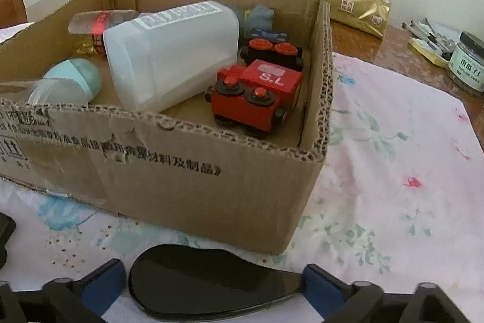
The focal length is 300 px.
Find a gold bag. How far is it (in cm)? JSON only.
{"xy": [350, 9], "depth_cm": 35.6}
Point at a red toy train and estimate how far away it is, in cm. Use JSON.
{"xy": [257, 95], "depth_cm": 16.6}
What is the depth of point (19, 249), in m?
0.156
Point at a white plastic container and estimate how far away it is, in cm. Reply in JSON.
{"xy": [172, 52], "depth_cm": 16.3}
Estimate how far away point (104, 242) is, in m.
0.163
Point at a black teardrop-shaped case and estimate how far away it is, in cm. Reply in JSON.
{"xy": [208, 288], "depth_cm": 13.3}
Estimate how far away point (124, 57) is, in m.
0.156
